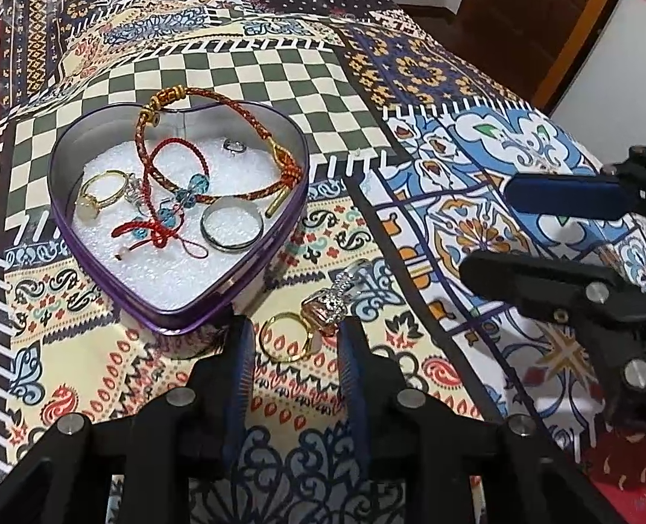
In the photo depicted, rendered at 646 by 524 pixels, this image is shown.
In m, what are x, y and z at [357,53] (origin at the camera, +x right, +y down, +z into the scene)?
(0.027, -0.152, 0.239)

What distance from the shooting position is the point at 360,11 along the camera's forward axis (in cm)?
47.3

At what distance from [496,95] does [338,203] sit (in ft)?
0.644

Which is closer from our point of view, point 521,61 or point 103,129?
point 103,129

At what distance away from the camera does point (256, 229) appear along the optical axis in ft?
0.396

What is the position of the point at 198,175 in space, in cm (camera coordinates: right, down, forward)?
(-4.7, -3.2, 13.1)

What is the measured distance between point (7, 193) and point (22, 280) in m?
0.049

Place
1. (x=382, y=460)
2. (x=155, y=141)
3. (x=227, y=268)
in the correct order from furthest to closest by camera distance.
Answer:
(x=155, y=141), (x=227, y=268), (x=382, y=460)

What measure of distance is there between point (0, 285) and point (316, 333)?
0.451 ft

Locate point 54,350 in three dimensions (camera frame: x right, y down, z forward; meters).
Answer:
(-0.099, 0.036, 0.109)

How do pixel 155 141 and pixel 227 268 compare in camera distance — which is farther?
pixel 155 141

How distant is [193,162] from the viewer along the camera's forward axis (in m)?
0.133

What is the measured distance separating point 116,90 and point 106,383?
14.7cm

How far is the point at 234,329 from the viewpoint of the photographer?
11.0cm

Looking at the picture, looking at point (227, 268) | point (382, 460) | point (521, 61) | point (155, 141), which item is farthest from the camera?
point (521, 61)

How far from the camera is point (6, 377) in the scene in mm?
100

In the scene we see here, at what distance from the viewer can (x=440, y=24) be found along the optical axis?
172.4 centimetres

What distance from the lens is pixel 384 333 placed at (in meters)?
0.133

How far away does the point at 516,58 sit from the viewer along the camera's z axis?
4.730 feet

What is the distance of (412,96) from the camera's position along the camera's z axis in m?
0.235

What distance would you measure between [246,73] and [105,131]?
100 mm

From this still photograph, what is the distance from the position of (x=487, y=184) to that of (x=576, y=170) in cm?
11.4

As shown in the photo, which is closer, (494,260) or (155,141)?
(494,260)
